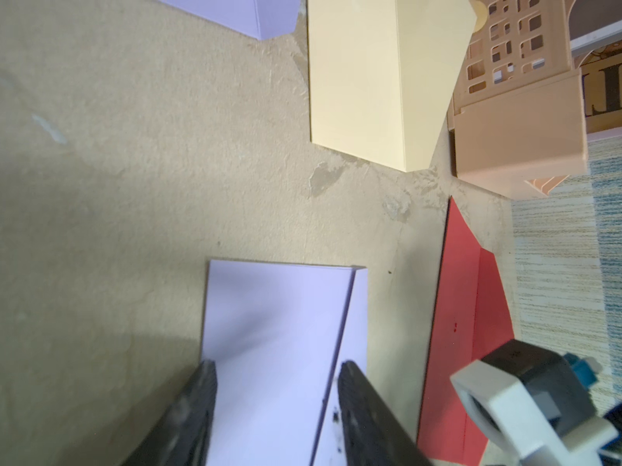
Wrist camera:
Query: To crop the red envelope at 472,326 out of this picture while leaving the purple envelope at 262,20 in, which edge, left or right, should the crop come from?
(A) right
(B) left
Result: A
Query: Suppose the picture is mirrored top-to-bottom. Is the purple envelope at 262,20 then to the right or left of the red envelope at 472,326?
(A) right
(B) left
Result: B
